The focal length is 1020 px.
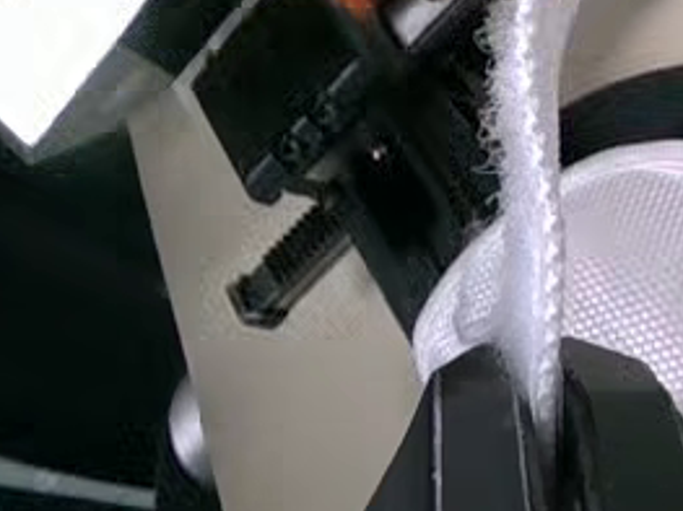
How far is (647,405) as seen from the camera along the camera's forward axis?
74mm

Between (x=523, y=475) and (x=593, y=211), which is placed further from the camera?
(x=593, y=211)

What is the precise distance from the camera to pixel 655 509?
6.5 centimetres

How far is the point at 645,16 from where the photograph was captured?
0.24m

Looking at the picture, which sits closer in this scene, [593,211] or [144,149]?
[593,211]

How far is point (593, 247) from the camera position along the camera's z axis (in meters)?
0.15

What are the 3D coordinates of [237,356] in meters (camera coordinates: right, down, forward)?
(-0.031, 0.032, 0.312)

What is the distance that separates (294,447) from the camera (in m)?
0.28

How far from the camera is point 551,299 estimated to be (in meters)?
0.08

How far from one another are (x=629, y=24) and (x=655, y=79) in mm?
37

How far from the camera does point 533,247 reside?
3.29 inches

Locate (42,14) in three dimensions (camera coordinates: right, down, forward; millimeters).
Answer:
(-40, -32, 142)

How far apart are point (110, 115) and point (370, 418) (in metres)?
0.13

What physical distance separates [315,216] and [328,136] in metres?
0.04

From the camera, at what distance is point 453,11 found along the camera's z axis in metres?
0.18

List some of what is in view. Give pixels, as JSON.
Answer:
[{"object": "white strap", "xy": [525, 68]}]
